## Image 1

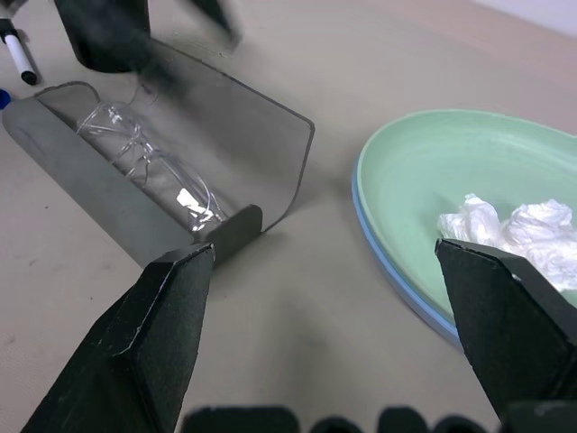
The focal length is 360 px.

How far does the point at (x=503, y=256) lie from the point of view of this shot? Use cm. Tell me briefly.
I'd estimate 7.6 cm.

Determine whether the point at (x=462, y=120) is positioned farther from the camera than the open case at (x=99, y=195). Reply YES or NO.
YES

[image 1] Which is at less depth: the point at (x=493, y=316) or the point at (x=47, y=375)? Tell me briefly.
The point at (x=493, y=316) is nearer.

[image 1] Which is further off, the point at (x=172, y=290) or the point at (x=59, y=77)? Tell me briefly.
the point at (x=59, y=77)

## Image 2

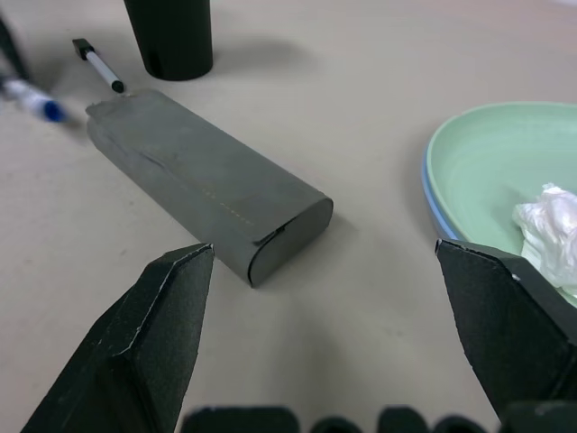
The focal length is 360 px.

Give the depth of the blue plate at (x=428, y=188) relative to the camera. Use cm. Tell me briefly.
I'd estimate 17.1 cm.

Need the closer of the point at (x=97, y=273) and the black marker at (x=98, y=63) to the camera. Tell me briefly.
The point at (x=97, y=273).

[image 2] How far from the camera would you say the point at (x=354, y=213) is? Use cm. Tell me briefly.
19.7 cm, roughly.

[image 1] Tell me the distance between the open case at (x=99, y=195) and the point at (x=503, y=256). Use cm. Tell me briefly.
Looks like 15.9 cm.

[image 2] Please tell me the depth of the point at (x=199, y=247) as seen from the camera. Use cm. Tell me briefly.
Approximately 9.6 cm.

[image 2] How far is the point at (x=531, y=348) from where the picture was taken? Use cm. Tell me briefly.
Looks like 6.5 cm.

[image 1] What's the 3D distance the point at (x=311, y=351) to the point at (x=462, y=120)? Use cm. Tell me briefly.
Somewhere around 19.0 cm.

